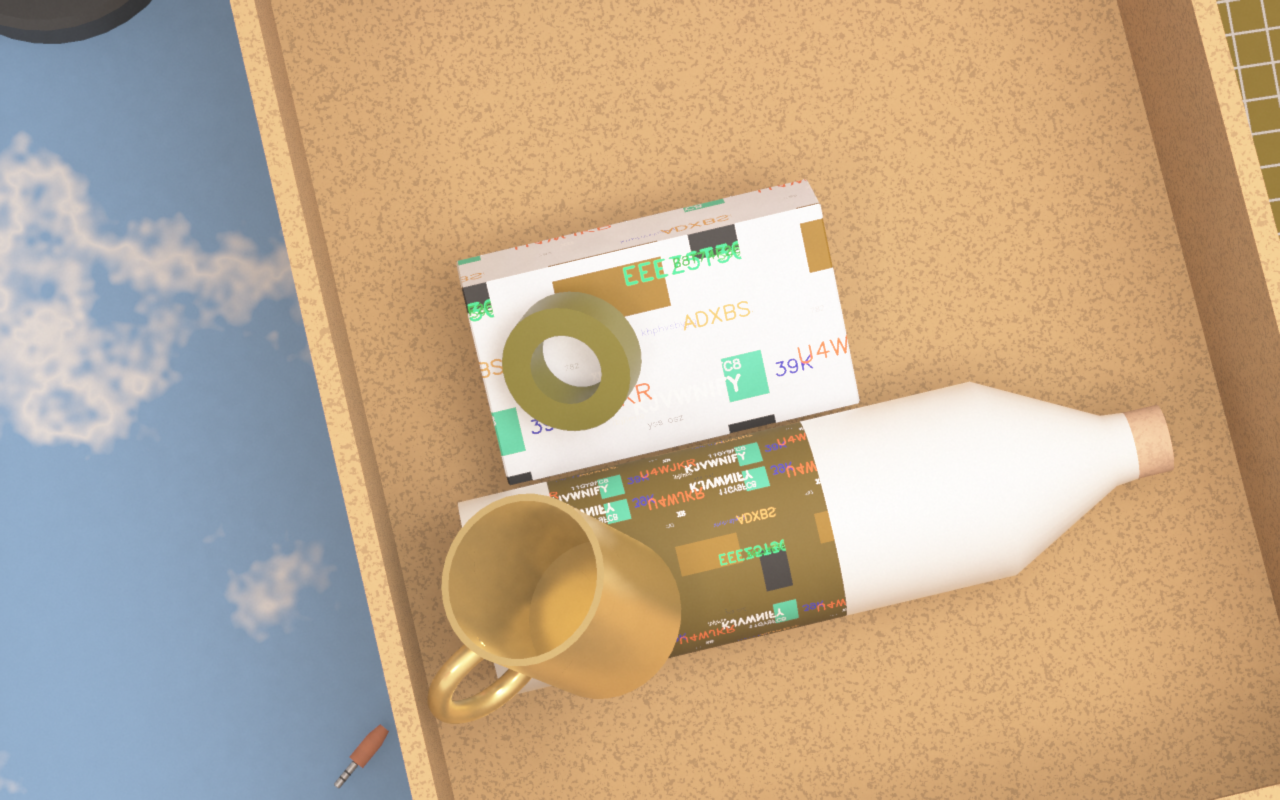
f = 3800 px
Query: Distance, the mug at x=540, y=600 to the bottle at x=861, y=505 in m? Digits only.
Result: 0.14
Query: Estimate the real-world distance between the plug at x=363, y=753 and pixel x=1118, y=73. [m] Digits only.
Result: 0.47
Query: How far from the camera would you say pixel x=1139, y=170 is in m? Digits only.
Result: 1.74
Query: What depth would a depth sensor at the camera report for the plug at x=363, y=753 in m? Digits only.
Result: 1.70
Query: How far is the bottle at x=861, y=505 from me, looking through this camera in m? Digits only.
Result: 1.63
